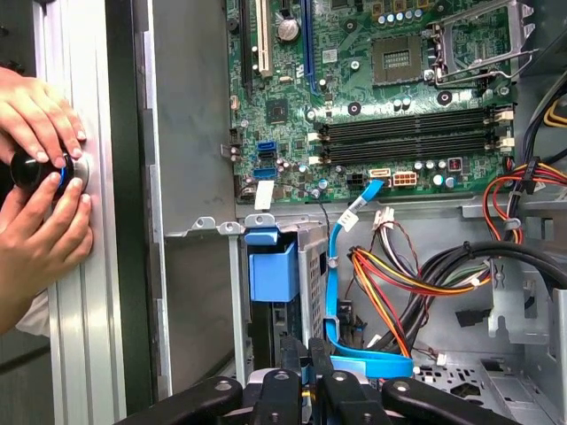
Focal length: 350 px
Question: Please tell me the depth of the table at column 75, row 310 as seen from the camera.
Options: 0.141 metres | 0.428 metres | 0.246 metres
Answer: 0.428 metres

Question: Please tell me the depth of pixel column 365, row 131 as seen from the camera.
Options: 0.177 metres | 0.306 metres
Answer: 0.306 metres

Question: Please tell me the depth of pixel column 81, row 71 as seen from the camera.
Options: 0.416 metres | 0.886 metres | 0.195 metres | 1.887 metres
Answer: 0.416 metres

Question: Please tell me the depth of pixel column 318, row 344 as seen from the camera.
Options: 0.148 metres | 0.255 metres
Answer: 0.148 metres

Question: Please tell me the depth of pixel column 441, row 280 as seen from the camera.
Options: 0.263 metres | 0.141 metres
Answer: 0.263 metres

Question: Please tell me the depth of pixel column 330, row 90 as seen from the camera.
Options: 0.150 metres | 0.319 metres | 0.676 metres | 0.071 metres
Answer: 0.319 metres

